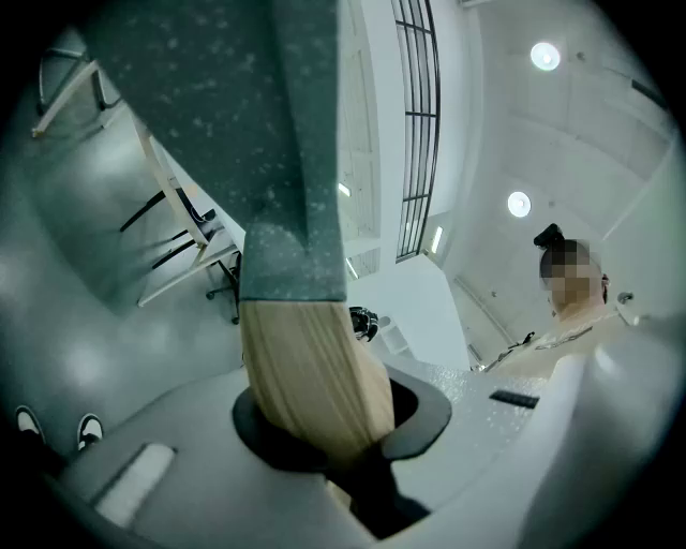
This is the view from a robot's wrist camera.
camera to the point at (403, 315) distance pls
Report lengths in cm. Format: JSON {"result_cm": 288.1}
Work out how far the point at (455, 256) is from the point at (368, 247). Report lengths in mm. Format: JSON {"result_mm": 3002}
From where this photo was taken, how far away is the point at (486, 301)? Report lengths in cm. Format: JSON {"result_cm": 368.8}
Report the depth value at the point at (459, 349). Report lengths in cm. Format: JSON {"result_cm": 244.2}
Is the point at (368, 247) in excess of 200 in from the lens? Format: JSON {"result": false}
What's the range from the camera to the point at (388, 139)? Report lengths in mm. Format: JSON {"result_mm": 1863}
